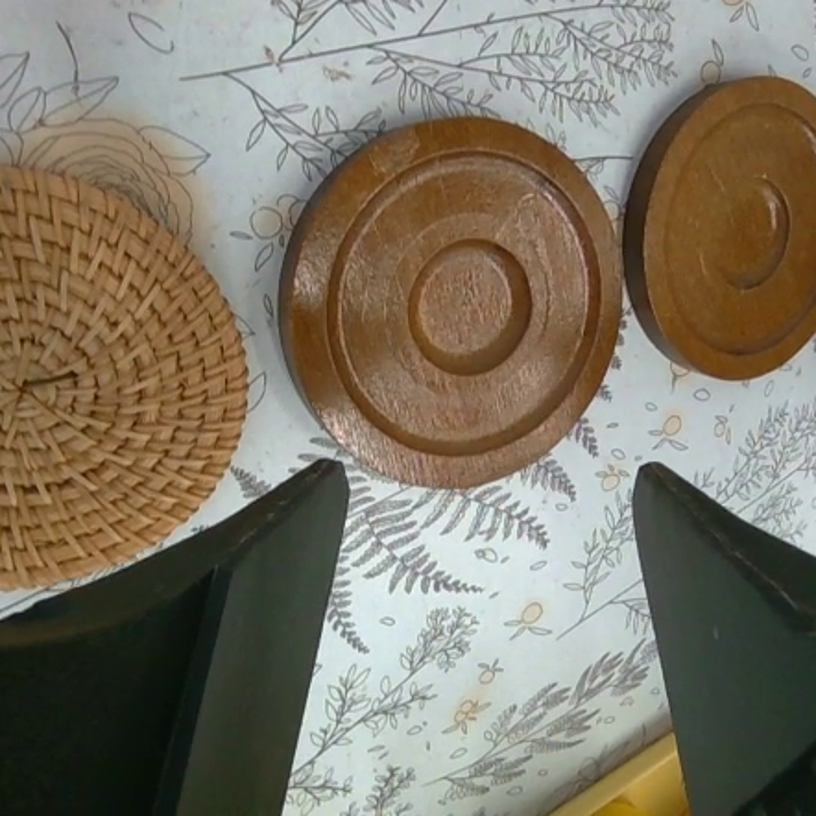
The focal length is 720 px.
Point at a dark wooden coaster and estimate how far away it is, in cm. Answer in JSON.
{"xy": [449, 288], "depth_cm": 21.2}
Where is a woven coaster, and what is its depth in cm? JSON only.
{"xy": [80, 362], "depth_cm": 16.6}
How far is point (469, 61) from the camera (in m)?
0.20
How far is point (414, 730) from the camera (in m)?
0.25
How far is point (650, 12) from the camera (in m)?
0.23
